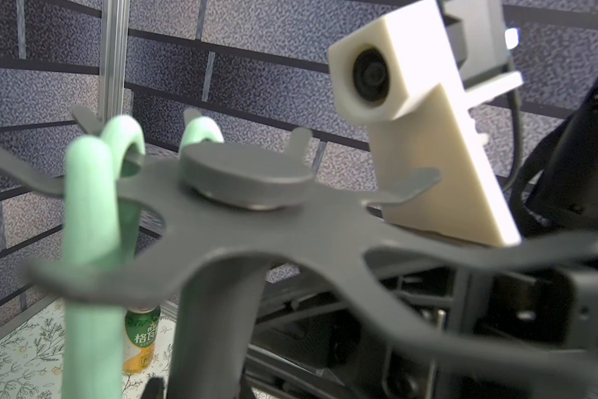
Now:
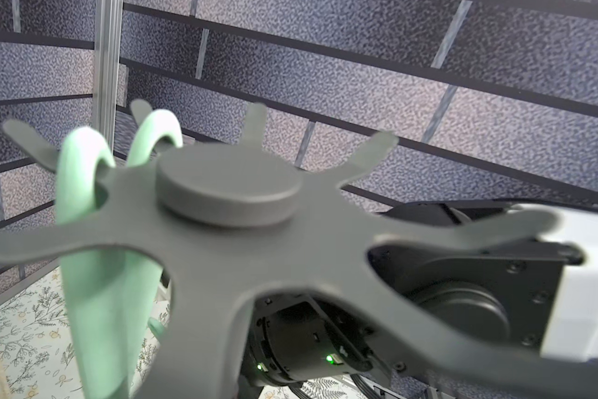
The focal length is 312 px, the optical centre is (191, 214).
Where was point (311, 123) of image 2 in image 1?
[322, 143]
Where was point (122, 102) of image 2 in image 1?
hidden
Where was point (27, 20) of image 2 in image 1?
[33, 46]
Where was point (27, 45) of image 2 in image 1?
[32, 71]
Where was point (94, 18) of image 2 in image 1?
[99, 44]
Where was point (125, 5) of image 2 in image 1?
[130, 31]
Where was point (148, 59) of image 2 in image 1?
[154, 83]
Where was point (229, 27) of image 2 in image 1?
[236, 49]
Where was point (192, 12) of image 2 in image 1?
[197, 36]
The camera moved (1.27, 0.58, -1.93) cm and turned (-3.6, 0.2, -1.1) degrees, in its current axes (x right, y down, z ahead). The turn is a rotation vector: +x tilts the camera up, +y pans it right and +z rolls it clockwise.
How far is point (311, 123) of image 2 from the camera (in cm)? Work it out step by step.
Match in image 1: (322, 143)
Lens distortion: small, but non-square pixels can throw off triangulation
Depth: about 48.6 cm
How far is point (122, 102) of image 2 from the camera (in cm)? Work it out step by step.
Match in image 1: hidden, so can't triangulate
Depth: about 62.5 cm
